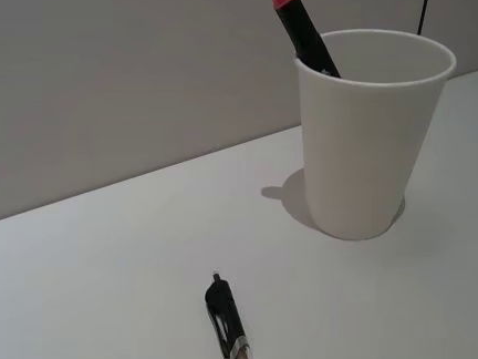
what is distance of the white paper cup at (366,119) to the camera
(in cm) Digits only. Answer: 22.8
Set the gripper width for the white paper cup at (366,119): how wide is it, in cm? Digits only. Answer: 7.5
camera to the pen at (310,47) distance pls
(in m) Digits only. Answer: 0.234
